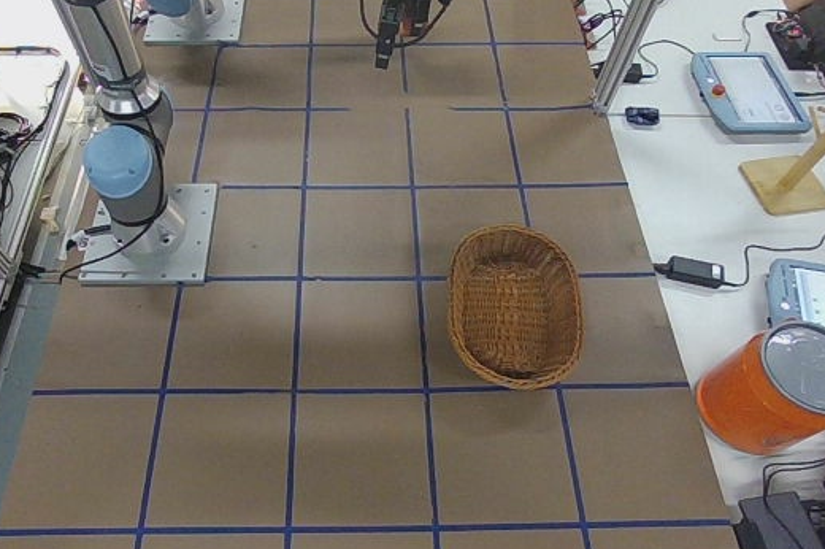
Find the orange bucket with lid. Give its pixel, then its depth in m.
(790, 386), 0.919 m
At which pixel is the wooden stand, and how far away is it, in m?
(790, 184), 1.366 m
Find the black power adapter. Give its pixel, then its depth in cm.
(676, 267), 126.3 cm
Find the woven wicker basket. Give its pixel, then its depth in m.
(516, 307), 1.126 m
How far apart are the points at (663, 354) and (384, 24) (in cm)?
76.9
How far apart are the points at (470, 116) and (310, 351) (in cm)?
71.6
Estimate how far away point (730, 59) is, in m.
1.59
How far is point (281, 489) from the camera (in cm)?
97.8
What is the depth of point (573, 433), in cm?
102.1
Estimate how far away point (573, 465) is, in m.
0.99
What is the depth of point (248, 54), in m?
1.52
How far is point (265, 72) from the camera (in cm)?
149.7
